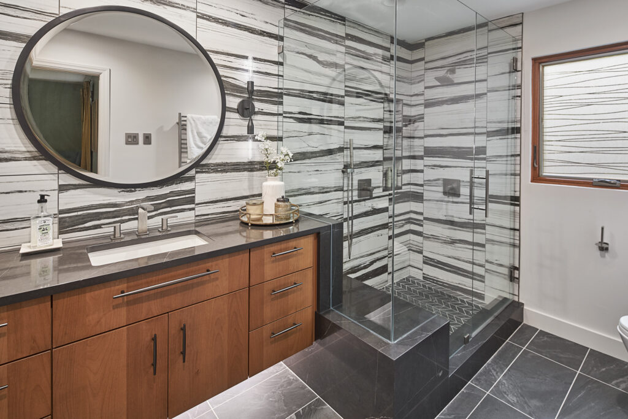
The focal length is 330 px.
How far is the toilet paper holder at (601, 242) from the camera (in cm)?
231.6
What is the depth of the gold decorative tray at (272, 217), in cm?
202.7
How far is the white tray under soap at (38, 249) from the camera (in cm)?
149.1
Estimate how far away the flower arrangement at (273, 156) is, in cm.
227.8
